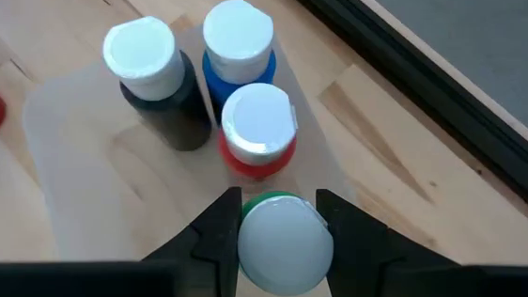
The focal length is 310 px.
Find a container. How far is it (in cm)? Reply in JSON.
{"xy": [145, 59], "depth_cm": 11.1}
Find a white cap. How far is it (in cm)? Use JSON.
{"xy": [237, 25], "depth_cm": 11.3}
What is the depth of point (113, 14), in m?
0.232
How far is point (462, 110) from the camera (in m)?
0.198
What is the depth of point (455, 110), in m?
0.200
